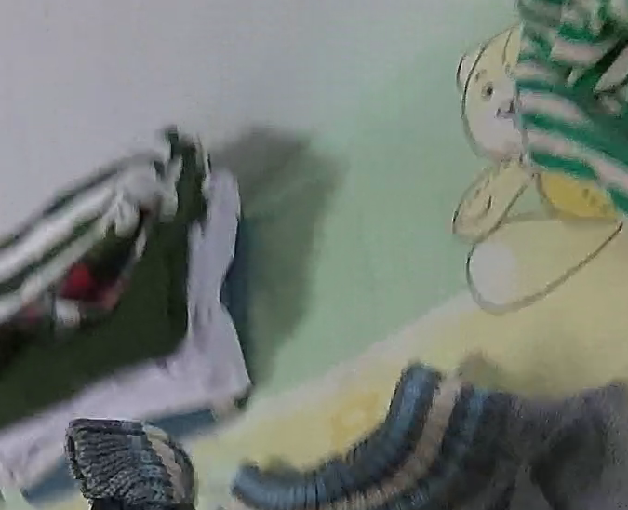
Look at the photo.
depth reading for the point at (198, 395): 15.6 inches.
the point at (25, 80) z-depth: 20.3 inches.
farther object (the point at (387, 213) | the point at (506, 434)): The point at (387, 213).
